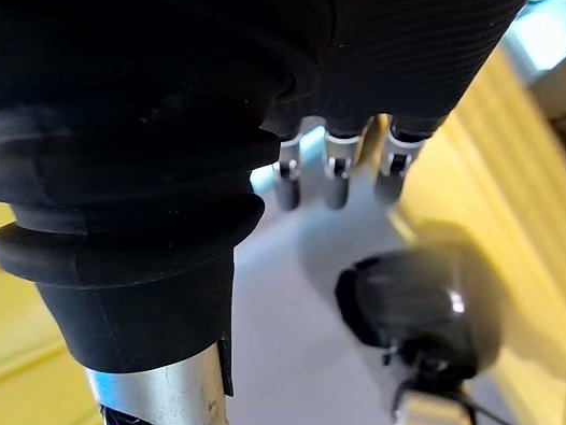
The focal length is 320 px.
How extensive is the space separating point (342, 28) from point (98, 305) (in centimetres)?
7.9

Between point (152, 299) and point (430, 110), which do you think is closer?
point (152, 299)

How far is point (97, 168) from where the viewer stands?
0.055 metres

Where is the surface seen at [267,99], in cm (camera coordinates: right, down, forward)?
(-0.3, -2.4, 7.1)

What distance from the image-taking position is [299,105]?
0.103 m

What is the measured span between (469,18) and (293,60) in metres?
0.042

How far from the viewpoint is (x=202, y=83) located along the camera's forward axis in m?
0.058

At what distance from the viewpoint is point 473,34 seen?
7.9cm

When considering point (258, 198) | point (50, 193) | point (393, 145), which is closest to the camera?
point (50, 193)

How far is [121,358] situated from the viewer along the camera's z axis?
0.081 meters

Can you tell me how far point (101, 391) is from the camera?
88 millimetres

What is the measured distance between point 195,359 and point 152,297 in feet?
0.088

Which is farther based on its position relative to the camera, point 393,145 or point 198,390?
point 393,145

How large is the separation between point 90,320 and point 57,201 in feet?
0.103

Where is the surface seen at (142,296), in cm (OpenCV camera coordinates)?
(-3.2, 1.9, 7.3)

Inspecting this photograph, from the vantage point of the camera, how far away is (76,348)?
0.082 meters

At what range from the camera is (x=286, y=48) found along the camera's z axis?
6.6 centimetres

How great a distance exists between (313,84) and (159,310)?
0.212 ft

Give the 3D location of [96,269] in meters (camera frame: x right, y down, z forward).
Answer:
(-0.036, 0.011, 0.063)

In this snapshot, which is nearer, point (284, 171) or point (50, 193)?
point (50, 193)

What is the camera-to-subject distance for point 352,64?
0.085m

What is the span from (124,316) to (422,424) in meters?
0.346

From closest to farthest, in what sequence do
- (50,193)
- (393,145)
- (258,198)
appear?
1. (50,193)
2. (258,198)
3. (393,145)
